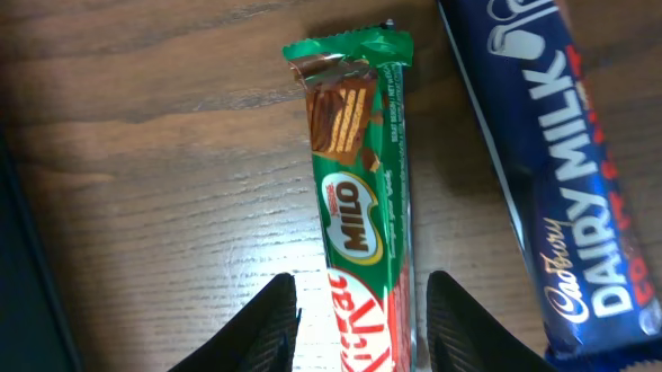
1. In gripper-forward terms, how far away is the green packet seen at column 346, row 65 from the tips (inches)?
1.4in
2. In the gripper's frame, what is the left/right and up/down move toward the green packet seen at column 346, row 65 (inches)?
0.1in to the left, 2.1in up
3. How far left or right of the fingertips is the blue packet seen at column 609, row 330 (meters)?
0.072m to the right
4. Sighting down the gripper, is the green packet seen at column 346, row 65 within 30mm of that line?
nope
